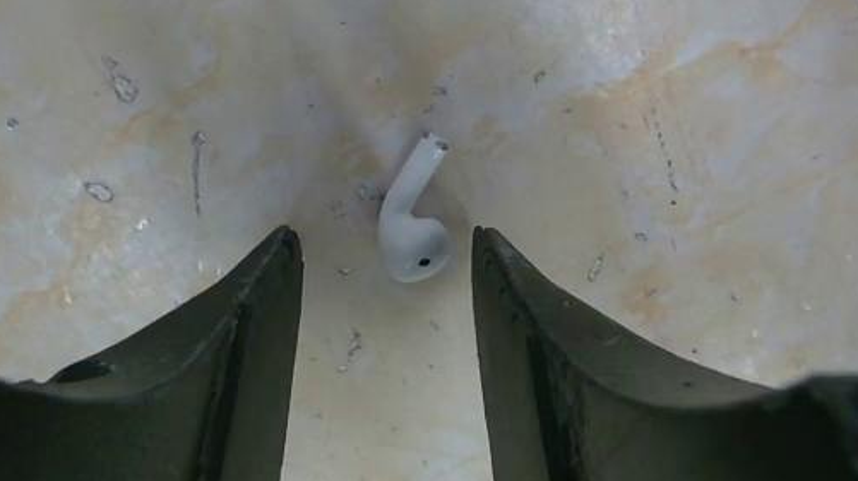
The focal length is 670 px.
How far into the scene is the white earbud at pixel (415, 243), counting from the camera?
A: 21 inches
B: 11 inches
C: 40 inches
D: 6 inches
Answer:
D
